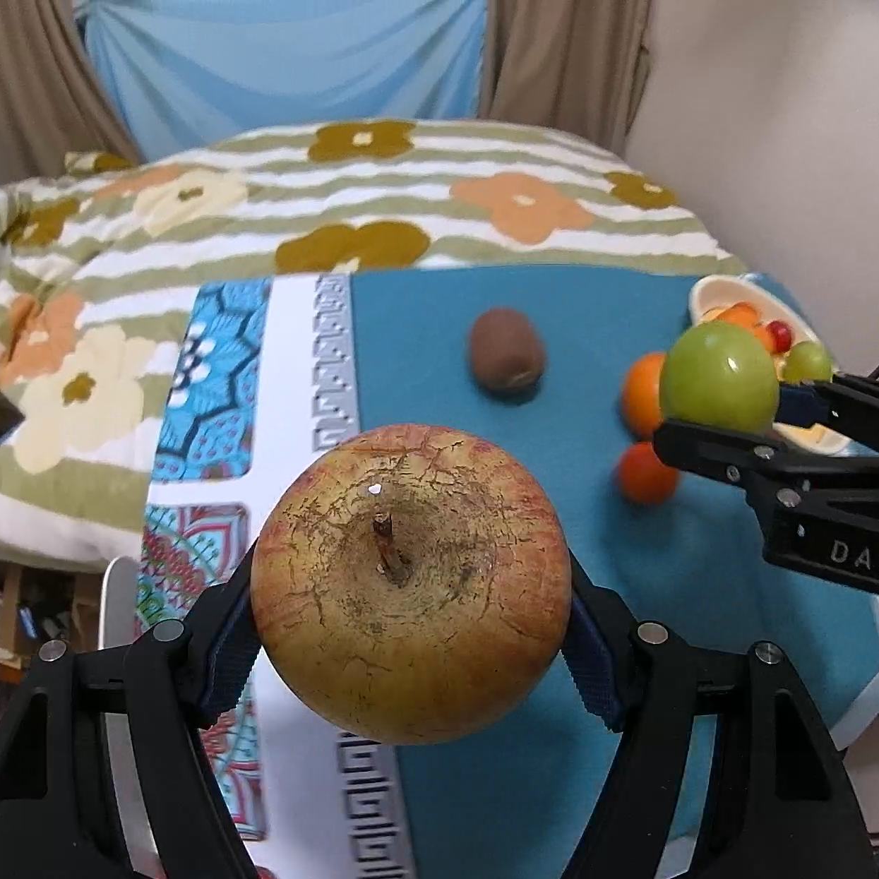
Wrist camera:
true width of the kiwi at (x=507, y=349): 47 millimeters.
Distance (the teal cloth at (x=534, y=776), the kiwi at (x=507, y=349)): 234 millimeters.
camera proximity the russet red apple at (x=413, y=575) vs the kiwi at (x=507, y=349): The russet red apple.
